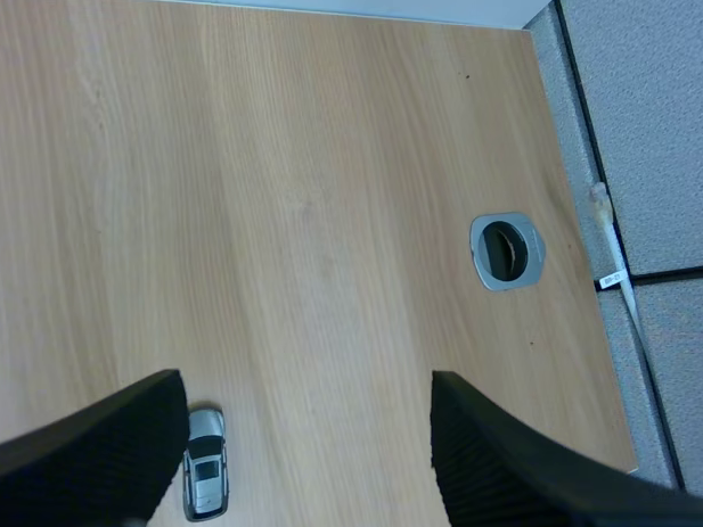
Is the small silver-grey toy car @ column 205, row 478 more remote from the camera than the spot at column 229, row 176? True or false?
False
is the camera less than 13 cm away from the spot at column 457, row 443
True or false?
True
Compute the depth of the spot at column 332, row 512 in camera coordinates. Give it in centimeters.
30.6 cm
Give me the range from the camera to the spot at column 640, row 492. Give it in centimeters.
5.8 cm
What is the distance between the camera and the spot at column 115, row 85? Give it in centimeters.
30.3 cm
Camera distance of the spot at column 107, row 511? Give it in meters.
0.081 m
